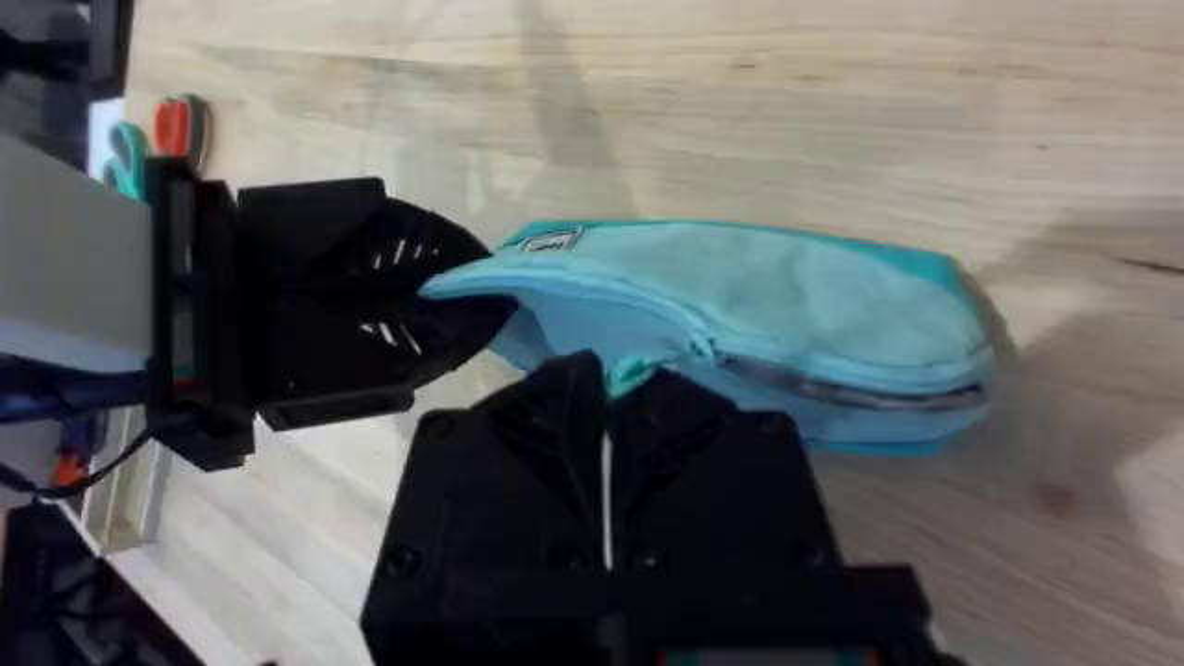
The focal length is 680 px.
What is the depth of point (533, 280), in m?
0.236
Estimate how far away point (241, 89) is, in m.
0.532
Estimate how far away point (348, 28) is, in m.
0.456
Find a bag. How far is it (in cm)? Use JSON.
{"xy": [824, 326], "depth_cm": 21.6}
